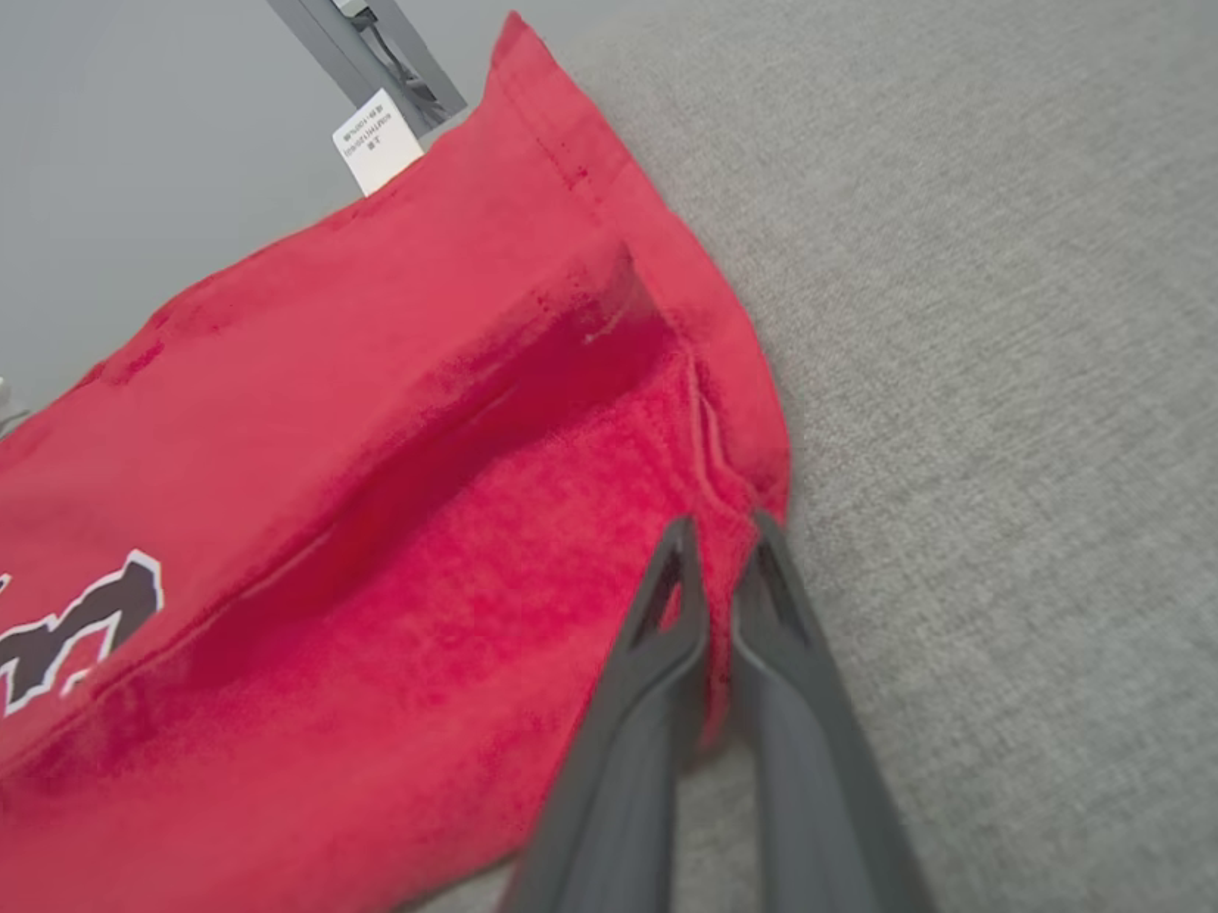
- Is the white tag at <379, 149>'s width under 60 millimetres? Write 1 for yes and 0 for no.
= 1
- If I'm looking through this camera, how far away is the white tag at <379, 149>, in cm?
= 24.3
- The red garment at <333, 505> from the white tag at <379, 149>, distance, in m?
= 0.176
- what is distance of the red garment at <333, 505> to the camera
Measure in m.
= 0.119
